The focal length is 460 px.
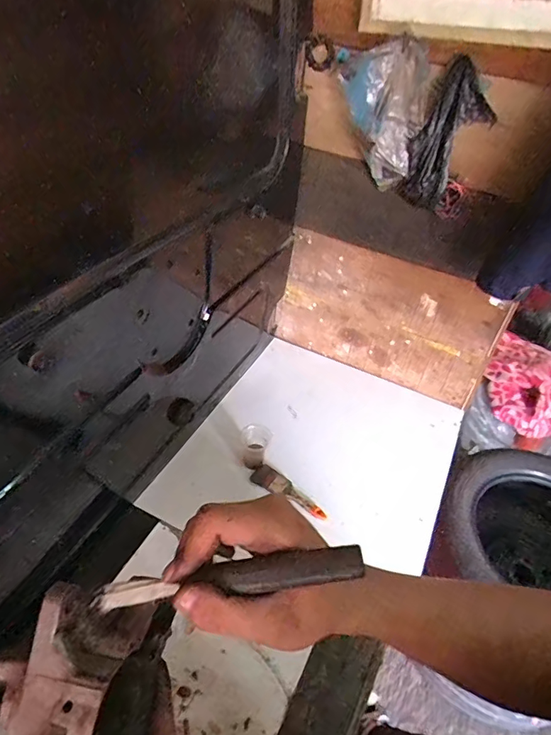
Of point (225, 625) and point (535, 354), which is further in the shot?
point (535, 354)

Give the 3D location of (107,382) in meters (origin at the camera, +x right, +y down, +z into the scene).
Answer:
(-0.327, 0.030, 0.899)

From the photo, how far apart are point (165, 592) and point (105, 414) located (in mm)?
694

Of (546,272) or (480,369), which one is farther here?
(480,369)

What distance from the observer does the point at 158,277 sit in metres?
0.831

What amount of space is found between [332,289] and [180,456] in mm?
549

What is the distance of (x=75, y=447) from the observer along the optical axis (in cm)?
88.2

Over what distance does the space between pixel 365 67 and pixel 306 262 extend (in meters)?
0.439

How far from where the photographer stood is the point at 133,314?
0.860m

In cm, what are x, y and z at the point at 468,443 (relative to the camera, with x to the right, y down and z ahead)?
(81.1, 31.8, 194.1)

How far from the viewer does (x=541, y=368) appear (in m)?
1.772

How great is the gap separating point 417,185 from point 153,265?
531 mm

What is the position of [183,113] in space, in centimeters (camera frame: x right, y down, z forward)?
(-22.0, -60.5, 110.4)

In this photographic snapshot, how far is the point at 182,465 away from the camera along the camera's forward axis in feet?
3.300

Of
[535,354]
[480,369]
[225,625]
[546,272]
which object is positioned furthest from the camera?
[535,354]

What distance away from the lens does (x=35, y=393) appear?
0.841m

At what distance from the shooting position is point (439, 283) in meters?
1.009

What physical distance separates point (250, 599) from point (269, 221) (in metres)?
0.997

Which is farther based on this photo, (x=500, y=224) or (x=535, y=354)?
(x=535, y=354)

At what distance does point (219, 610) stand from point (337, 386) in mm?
1058

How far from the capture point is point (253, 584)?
26.0cm

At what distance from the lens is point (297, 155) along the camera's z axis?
1009mm

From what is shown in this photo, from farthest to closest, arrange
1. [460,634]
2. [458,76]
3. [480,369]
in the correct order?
[480,369]
[458,76]
[460,634]
